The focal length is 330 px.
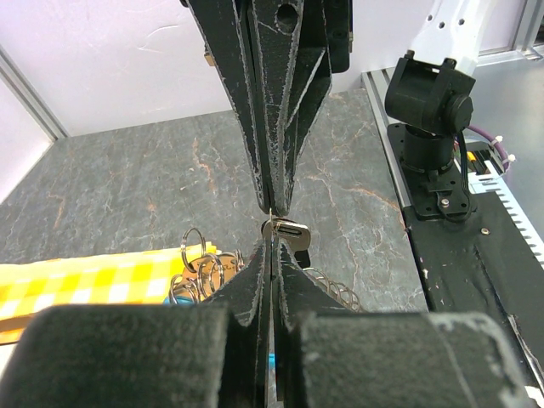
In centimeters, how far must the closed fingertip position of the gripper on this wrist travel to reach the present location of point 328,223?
29.1

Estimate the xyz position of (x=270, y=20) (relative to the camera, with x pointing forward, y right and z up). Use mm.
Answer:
(118, -2, 66)

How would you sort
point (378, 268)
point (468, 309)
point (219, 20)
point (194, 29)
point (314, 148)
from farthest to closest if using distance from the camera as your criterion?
point (194, 29) > point (314, 148) > point (378, 268) > point (468, 309) > point (219, 20)

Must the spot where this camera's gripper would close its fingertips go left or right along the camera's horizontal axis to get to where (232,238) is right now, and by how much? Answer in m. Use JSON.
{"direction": "left", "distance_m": 0.058}

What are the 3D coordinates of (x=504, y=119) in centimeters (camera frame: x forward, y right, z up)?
(50.0, 34.5, 13.0)

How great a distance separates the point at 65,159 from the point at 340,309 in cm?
78.3

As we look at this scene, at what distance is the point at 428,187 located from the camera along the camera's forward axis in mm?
419

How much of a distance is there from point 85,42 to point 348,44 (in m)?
0.687

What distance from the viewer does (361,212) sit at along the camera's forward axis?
434 millimetres

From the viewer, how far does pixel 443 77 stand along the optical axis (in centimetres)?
33.9

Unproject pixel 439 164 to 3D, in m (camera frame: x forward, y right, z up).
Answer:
(0.426, 0.210, 0.052)

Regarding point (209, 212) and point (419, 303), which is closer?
point (419, 303)

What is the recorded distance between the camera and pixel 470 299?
32.7cm

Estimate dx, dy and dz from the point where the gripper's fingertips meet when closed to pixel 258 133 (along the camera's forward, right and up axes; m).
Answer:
(-0.012, -0.006, 0.048)

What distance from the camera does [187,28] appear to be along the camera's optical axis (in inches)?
24.68

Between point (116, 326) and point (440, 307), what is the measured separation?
35.7 cm

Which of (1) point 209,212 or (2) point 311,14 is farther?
(1) point 209,212

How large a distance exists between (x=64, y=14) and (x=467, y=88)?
0.700m

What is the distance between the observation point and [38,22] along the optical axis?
2.068 feet

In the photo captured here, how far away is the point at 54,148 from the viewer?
740 mm

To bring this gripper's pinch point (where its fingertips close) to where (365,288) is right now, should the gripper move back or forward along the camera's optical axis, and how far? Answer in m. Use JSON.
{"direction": "forward", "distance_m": 0.210}

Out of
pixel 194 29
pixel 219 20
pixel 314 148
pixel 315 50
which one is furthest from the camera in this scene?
pixel 194 29

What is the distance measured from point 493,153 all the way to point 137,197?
0.544m

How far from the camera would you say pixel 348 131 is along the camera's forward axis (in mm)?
561

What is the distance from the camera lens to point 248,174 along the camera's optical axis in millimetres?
535

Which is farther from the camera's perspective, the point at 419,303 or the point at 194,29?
the point at 194,29

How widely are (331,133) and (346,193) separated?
5.82 inches
